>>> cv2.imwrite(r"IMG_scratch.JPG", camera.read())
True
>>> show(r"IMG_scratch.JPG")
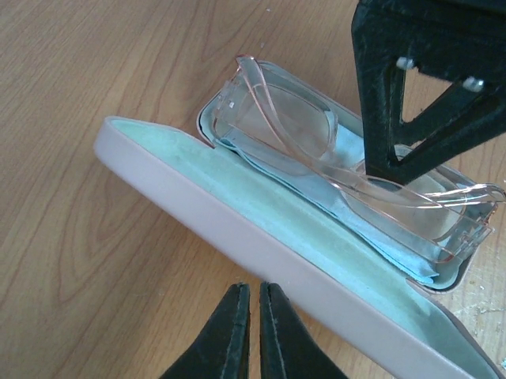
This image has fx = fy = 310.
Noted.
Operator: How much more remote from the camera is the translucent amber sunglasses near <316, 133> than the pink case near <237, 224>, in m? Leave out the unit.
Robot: 0.082
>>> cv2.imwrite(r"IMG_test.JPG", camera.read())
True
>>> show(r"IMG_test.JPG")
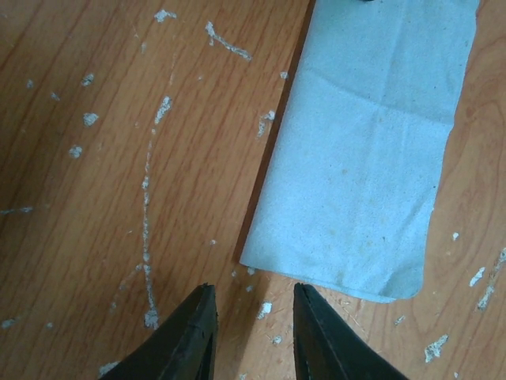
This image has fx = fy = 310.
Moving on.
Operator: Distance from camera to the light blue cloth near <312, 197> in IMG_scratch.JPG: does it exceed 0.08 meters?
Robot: Yes.
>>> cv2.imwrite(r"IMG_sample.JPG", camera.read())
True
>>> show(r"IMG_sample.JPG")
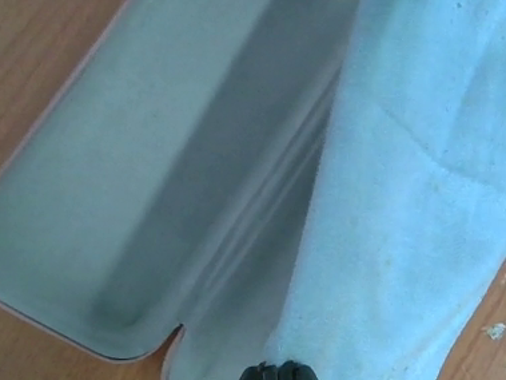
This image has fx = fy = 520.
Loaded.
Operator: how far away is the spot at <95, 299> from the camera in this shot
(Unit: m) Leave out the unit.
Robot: 0.166
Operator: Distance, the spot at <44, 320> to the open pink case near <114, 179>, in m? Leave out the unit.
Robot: 0.048
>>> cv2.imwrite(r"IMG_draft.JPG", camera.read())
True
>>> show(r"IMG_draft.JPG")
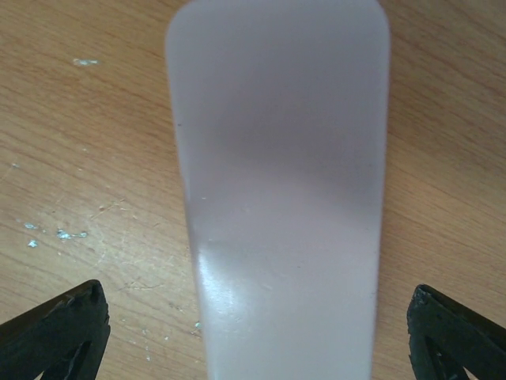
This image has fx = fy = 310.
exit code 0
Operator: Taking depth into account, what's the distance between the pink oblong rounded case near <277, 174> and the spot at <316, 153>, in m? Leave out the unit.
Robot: 0.015
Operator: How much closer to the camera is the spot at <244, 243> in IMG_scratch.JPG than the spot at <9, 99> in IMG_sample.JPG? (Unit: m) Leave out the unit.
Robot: 0.102
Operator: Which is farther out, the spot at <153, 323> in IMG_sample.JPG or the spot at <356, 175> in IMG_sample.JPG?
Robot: spot at <153, 323> in IMG_sample.JPG
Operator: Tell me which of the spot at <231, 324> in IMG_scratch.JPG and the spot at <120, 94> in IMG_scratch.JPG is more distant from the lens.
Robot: spot at <120, 94> in IMG_scratch.JPG
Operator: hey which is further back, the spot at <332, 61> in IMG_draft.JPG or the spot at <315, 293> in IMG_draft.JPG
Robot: spot at <315, 293> in IMG_draft.JPG
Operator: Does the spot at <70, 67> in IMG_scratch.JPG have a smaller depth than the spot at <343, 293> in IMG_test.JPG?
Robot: No.
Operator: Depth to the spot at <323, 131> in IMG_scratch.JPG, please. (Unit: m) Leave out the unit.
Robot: 0.185
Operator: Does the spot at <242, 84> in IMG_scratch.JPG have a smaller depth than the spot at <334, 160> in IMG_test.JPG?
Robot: No.
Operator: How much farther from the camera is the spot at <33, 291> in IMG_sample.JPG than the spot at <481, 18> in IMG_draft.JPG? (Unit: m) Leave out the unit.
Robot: 0.045
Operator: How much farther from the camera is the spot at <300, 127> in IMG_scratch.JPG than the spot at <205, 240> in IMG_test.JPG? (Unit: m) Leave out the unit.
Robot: 0.076
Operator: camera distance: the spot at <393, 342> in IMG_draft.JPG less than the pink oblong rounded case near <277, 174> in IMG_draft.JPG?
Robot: No.
